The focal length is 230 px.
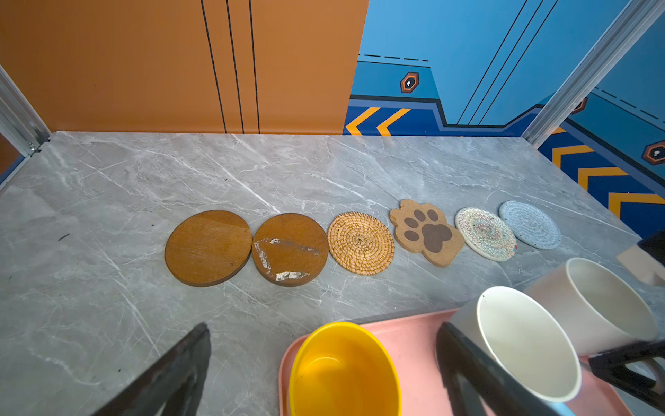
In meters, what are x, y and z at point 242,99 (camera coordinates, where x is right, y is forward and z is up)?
(-0.170, 0.485, 0.202)

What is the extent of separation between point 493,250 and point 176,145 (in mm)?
598

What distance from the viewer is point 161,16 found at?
0.370m

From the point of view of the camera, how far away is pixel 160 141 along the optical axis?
0.453m

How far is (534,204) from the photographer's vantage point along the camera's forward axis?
490 mm

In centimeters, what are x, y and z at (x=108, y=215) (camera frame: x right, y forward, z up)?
(-31.2, 33.9, -1.6)

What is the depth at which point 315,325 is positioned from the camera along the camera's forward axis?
28.3 centimetres

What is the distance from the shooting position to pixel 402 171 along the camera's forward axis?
49.8cm

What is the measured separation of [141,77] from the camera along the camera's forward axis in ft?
1.387

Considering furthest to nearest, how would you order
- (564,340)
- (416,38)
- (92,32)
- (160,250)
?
(416,38) → (92,32) → (160,250) → (564,340)

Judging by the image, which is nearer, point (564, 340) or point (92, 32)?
point (564, 340)

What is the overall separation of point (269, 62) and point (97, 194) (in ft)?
1.155

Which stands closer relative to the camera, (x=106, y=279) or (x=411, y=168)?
(x=106, y=279)

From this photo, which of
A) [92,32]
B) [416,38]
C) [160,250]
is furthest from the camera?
[416,38]

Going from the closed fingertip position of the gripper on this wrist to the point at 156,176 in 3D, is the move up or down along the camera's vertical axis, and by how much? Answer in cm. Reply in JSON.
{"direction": "up", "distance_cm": 9.4}

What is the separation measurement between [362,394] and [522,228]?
40.6 centimetres

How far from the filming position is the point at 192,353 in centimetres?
8.2

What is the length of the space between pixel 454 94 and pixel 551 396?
57.5cm

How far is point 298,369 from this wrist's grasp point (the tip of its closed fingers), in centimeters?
10.7

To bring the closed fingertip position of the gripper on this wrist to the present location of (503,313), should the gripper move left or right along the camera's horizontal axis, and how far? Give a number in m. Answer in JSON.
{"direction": "right", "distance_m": 0.184}

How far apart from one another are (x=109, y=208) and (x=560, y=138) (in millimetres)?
1039

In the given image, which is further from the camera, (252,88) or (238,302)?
(252,88)

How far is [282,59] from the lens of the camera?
17.56 inches

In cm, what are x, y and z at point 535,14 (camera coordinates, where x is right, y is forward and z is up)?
(43.6, 48.0, 36.3)

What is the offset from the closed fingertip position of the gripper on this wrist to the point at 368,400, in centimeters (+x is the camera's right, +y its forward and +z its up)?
(4.1, 11.7, -11.6)

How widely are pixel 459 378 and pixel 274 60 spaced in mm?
500

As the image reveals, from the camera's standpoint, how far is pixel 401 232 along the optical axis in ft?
1.255
